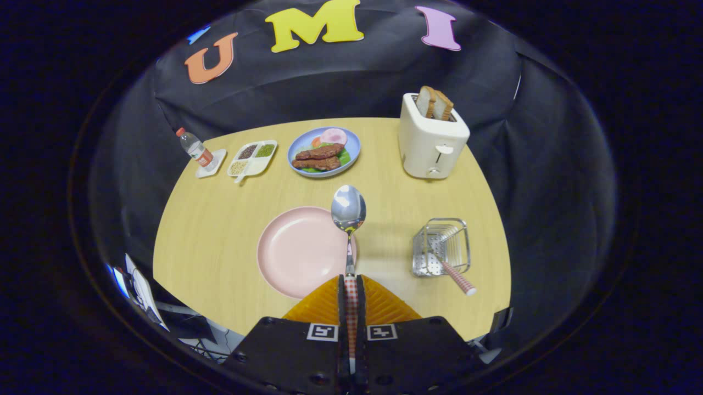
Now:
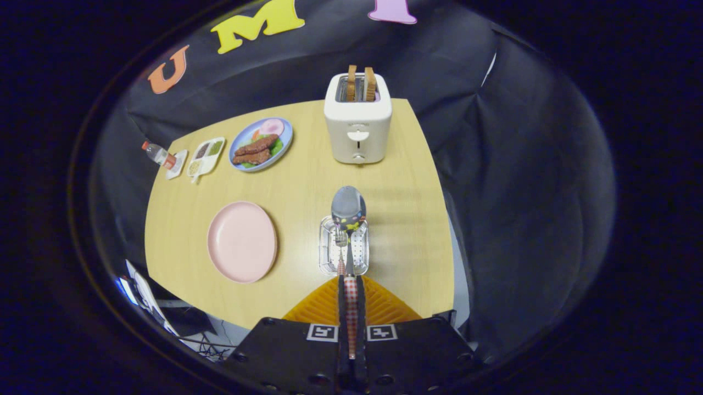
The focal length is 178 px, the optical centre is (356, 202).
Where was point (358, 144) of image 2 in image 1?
[437, 158]
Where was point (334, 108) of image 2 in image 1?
[424, 122]
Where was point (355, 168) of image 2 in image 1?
[424, 183]
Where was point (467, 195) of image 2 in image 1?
hidden
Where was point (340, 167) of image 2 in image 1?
[410, 180]
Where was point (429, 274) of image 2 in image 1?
[492, 279]
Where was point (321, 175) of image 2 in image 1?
[395, 187]
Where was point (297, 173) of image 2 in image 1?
[370, 183]
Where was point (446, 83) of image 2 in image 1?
[480, 110]
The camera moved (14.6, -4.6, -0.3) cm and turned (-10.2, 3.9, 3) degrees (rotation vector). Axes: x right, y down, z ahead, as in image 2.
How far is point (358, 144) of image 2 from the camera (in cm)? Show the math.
In image 1: (437, 158)
Lens distortion: too large to triangulate
Estimated depth ~ 33.5 cm
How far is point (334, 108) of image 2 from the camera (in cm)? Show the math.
In image 1: (424, 122)
Lens distortion: too large to triangulate
Estimated depth ~ 27.6 cm
